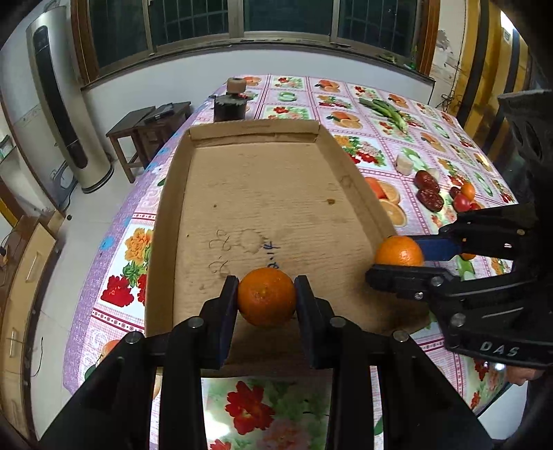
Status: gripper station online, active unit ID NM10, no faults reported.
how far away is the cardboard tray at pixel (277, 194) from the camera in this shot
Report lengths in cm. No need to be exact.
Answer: 24 centimetres
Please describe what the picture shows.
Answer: Two black robotic grippers, each with an orange fruit at its jaws, reach over a table with a colourful patterned cloth, a large tan tray and assorted produce, in a room with windows.
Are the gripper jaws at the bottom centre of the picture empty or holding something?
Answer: Holding something
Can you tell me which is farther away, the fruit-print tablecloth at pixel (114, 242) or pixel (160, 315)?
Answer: the fruit-print tablecloth at pixel (114, 242)
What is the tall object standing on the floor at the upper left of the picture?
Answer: It is a tall, rounded, grey and white tower that resembles a floor-standing appliance.
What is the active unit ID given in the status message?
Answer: NM10
